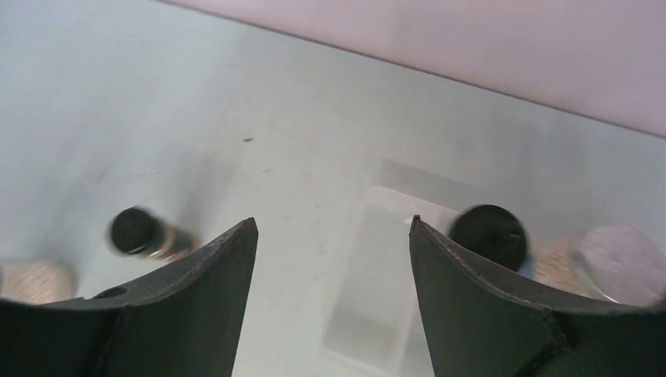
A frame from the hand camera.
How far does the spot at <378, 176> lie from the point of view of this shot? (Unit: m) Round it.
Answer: 0.41 m
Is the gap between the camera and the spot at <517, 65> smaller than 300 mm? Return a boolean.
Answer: False
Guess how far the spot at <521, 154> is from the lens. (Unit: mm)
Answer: 417 mm
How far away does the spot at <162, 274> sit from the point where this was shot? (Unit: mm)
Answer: 87 mm
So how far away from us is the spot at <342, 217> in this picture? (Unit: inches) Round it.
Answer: 15 in
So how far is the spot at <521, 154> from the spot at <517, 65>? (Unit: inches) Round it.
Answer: 4 in
